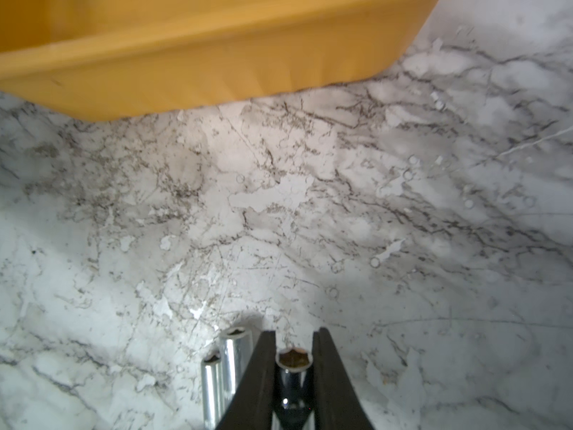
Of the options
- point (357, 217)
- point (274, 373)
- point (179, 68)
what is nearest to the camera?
point (274, 373)

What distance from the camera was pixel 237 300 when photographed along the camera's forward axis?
134 mm

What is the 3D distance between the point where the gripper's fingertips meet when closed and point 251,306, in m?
0.04

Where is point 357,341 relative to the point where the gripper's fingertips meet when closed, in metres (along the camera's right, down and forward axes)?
(0.033, 0.012, 0.027)

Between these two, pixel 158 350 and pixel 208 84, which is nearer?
pixel 208 84

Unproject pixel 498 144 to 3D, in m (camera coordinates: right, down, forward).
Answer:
(0.111, -0.034, 0.122)

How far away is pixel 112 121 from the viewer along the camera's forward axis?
153 mm

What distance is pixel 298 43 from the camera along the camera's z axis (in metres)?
0.09

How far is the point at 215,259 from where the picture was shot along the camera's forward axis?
5.39 inches

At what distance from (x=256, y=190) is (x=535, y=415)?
168 millimetres

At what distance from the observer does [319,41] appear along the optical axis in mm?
92

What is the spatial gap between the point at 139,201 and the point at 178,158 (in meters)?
0.03

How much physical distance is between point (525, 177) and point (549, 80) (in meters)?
0.05

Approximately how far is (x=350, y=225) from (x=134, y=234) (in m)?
0.12

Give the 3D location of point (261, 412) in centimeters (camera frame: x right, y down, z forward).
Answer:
(-0.6, 4.7, 6.3)

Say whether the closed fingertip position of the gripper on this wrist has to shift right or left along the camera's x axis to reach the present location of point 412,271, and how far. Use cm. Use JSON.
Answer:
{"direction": "right", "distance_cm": 6.1}

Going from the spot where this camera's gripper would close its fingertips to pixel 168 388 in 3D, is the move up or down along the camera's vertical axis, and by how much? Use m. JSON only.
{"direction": "down", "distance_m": 0.040}

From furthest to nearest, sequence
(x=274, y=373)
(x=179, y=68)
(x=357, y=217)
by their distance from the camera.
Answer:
1. (x=357, y=217)
2. (x=179, y=68)
3. (x=274, y=373)

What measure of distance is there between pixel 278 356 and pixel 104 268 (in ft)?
0.40

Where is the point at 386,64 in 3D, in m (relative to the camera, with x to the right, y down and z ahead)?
(0.051, -0.071, 0.118)

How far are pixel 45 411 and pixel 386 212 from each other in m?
0.22

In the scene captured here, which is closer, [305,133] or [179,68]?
[179,68]

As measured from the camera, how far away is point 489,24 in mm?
127

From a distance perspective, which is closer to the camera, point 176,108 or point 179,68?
point 179,68

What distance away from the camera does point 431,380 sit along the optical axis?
11.8cm

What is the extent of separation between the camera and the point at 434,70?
0.13 metres

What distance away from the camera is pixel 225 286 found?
135 mm
